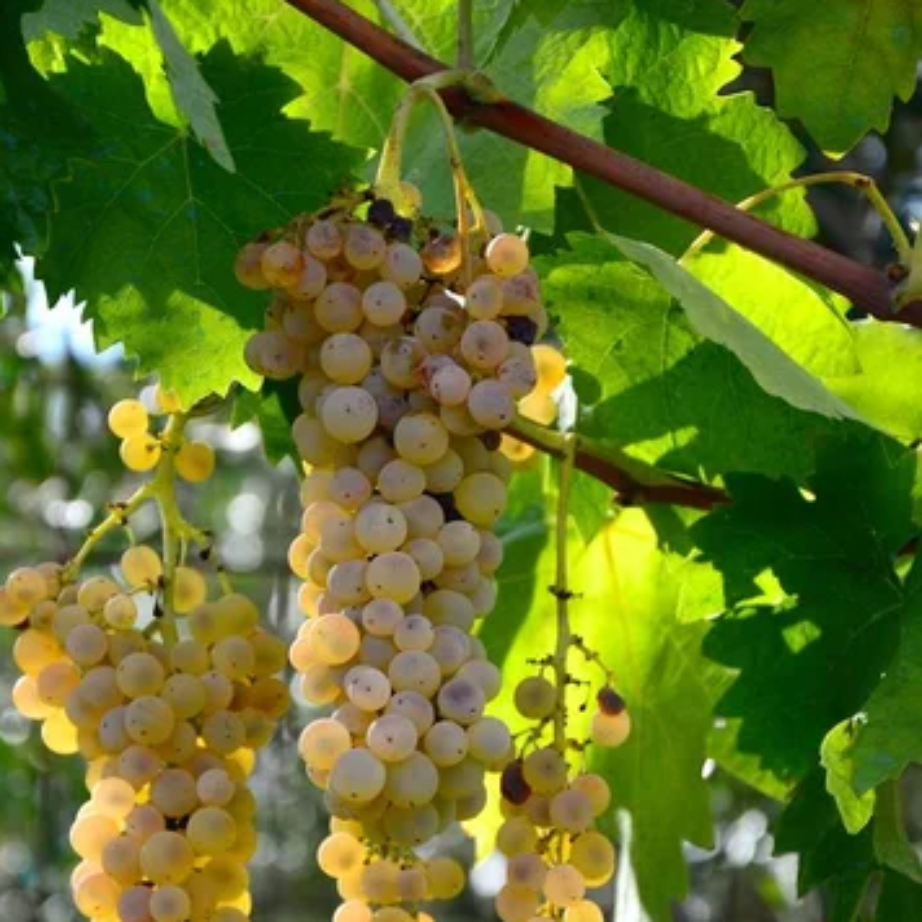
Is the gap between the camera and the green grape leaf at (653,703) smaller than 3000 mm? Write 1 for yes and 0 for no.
1
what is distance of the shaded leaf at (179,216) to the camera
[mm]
Roughly 1062 mm
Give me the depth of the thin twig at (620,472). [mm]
Roughly 1176 mm
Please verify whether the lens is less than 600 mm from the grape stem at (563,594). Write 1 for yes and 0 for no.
0
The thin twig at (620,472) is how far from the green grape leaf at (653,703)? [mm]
Roughly 122 mm
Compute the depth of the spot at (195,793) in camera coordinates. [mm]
Roughly 1002 mm
